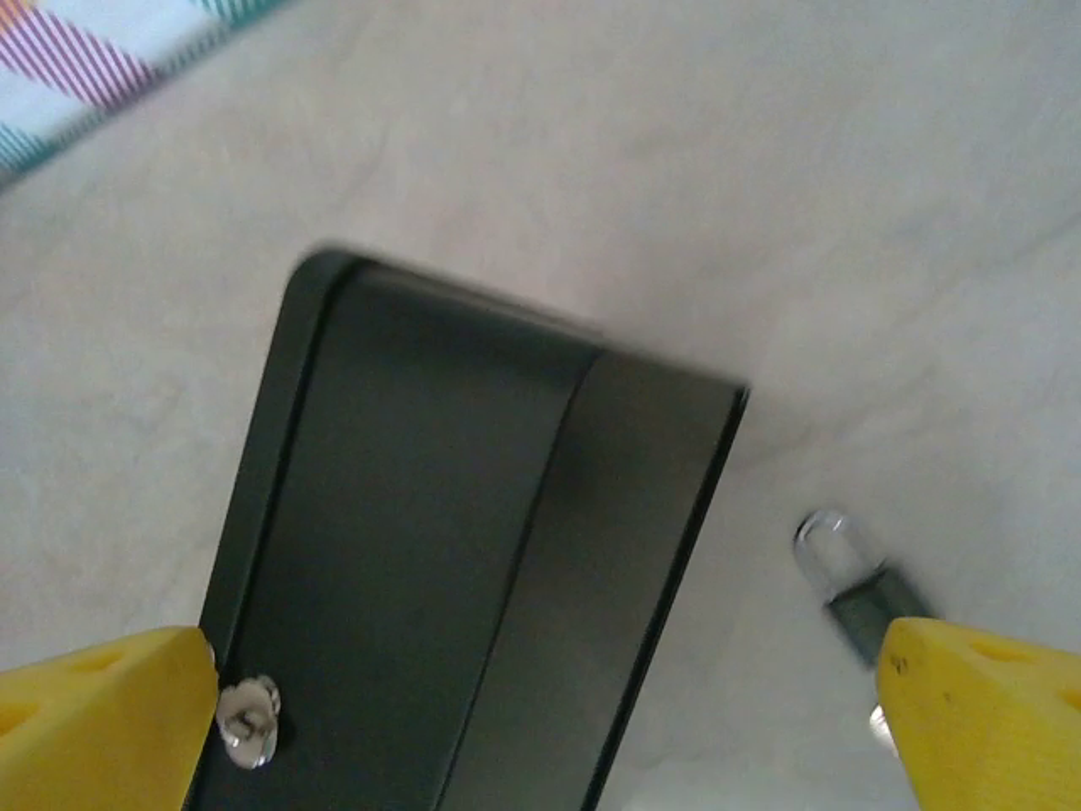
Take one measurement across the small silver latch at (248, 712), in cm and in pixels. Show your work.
True span ≈ 2.3 cm
Edge pixels: (248, 678), (248, 769)
Span in the image = 769 − 678 = 91 px
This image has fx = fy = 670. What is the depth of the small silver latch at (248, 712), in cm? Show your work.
Distance = focal length × true span ÷ span in the image = 670 × 2.3 ÷ 91 = 16.9 cm
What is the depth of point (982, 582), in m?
0.239
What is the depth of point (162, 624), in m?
0.488
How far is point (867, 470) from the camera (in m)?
0.259
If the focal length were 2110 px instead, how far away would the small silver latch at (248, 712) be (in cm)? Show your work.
Distance = focal length × true span ÷ span in the image = 2110 × 2.3 ÷ 91 = 53.3 cm
